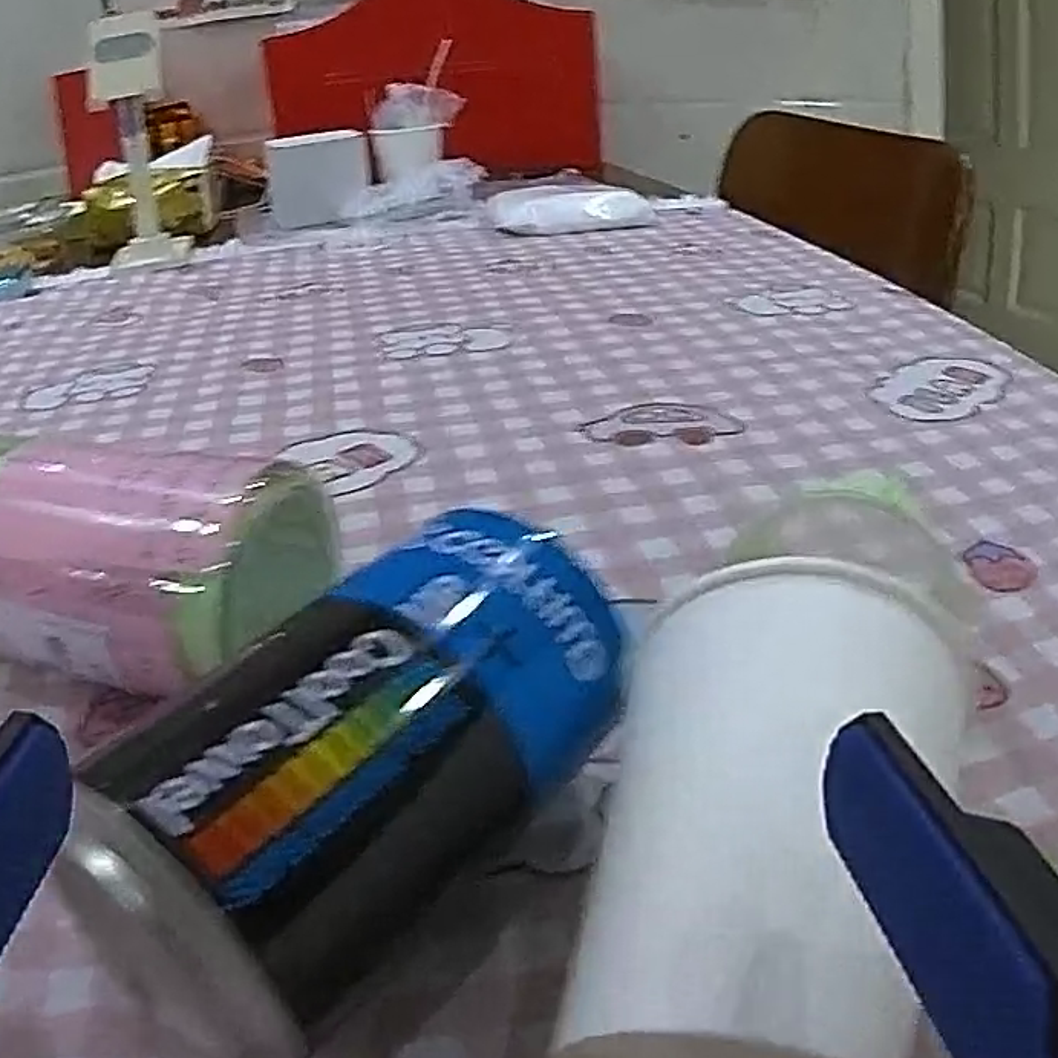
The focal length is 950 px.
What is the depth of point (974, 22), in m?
1.88
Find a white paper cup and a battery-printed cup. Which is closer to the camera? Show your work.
White paper cup: at (755, 855), depth ~ 12.1 cm
Battery-printed cup: at (357, 792), depth ~ 14.3 cm
Depths: 12.1 < 14.3
Closer to the camera: white paper cup
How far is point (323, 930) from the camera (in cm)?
13.0
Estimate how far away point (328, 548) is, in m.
0.26
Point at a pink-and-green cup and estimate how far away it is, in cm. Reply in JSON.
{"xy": [104, 564], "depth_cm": 22.1}
